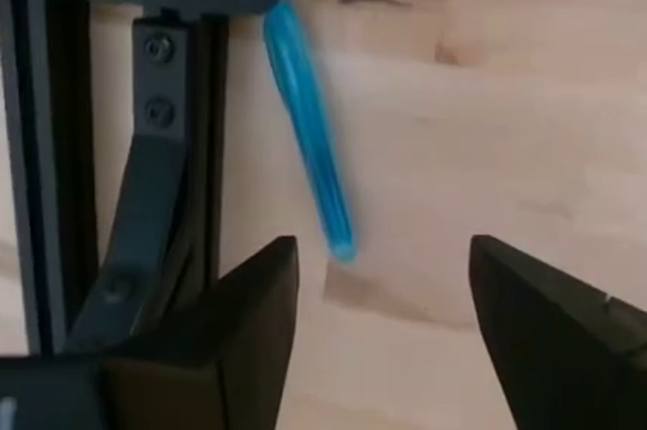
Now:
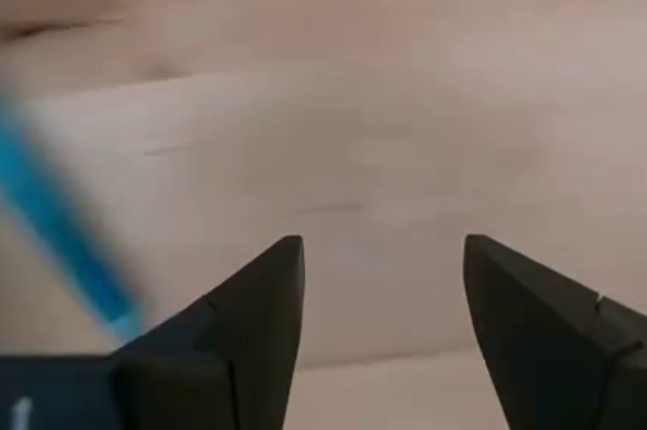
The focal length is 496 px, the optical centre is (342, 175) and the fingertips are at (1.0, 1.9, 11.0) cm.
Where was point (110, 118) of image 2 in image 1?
[394, 83]
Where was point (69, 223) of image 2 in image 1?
[327, 154]
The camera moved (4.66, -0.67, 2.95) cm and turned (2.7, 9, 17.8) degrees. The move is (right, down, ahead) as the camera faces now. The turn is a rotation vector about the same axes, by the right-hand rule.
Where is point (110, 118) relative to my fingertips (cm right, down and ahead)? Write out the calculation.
In image 1: (394, 83)
Lens distortion: small
Without the rotation = (394, 83) rotated by (-2.7, -9, -17.8) degrees = (290, 107)
Disparity in x = 290 − 110 = 180 px
Pixels from centre = 290 − 342 = -52 px
Depth = (focal length × move right − pixels from centre × move ahead) / disparity = (496 × 4.66 − (-52) × 2.95) / 180 = (2311.36 − (-153.4)) / 180 = 2464.76 / 180 = 13.7 cm
Right of the camera = (x − centre x) × depth / focal length = (110 − 342) × 13.7 / 496 = -6.4 cm
Down from the camera = (y − centre y) × depth / focal length = (118 − 175) × 13.7 / 496 = -1.6 cm
Offset = (right, down, depth) − fingertips = (-6.4, -1.6, 13.7) − (1.0, 1.9, 11.0) = (-7.4, -3.5, 2.7) cm
Between the fingers? no
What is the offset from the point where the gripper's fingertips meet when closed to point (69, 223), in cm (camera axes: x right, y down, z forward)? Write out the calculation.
In image 1: (327, 154)
Lens distortion: small
Without the rotation = (327, 154) rotated by (-2.7, -9, -17.8) degrees = (247, 195)
Disparity in x = 247 − 69 = 178 px
Pixels from centre = 247 − 342 = -95 px
Depth = (focal length × move right − pixels from centre × move ahead) / disparity = (496 × 4.66 − (-95) × 2.95) / 178 = (2311.36 − (-280.25)) / 178 = 2591.61 / 178 = 14.6 cm
Right of the camera = (x − centre x) × depth / focal length = (69 − 342) × 14.6 / 496 = -8.0 cm
Down from the camera = (y − centre y) × depth / focal length = (223 − 175) × 14.6 / 496 = 1.4 cm
Offset = (right, down, depth) − fingertips = (-8.0, 1.4, 14.6) − (1.0, 1.9, 11.0) = (-9.0, -0.5, 3.6) cm
Between the fingers? no
